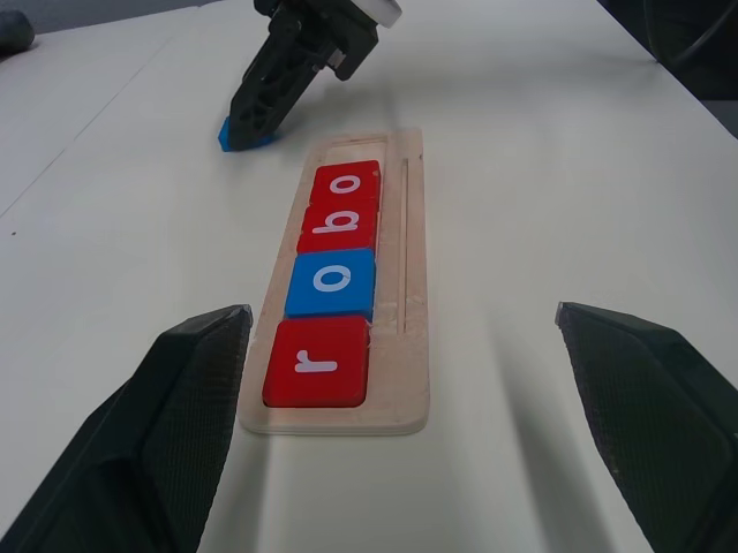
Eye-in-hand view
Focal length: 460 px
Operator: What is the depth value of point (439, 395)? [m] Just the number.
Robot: 0.133
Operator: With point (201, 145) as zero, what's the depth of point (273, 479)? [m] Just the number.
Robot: -0.144
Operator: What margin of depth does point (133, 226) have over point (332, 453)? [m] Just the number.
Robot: 0.095
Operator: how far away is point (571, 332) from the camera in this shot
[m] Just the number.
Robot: 0.098
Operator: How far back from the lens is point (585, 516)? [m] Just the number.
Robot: 0.106
